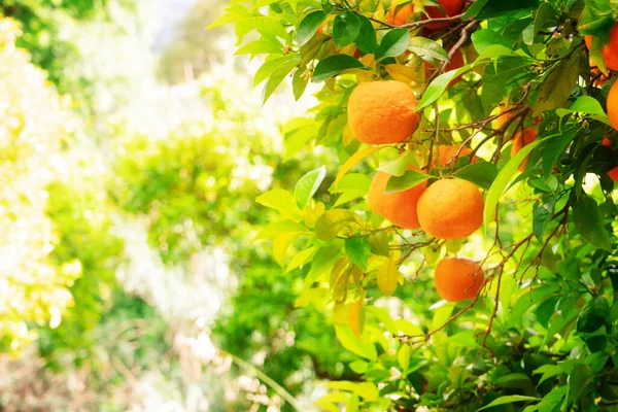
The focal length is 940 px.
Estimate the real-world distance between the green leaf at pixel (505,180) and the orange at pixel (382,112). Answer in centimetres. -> 16.7 centimetres.
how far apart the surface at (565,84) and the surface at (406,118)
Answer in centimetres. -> 17.6 centimetres.
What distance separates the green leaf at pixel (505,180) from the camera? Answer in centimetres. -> 93.0 centimetres.
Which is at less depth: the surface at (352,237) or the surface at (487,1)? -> The surface at (487,1).
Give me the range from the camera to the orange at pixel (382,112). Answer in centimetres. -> 102.5 centimetres.
